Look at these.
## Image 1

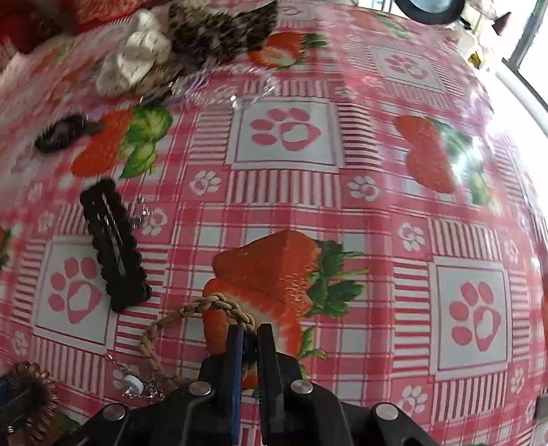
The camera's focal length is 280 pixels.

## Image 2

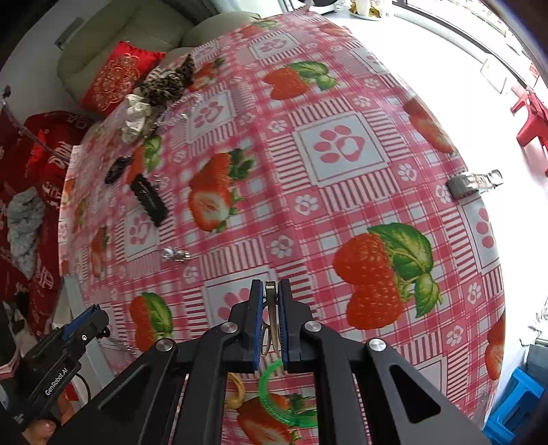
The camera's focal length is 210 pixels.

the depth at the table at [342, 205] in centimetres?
It's roughly 16.4 cm from the lens.
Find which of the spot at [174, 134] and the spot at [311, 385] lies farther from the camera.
The spot at [174, 134] is further away.
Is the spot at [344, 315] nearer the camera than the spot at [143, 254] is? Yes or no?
Yes
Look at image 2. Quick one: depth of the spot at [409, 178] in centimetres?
Looks like 14.9 cm.
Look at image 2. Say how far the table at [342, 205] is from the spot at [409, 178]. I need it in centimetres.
Somewhere around 7.0 cm.
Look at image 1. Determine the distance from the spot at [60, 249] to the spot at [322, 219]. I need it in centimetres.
Best guess: 17.4 cm.
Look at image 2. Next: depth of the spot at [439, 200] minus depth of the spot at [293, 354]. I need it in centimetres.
7.4 cm more distance.
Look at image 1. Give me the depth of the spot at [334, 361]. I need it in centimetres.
Roughly 12.3 cm from the viewpoint.
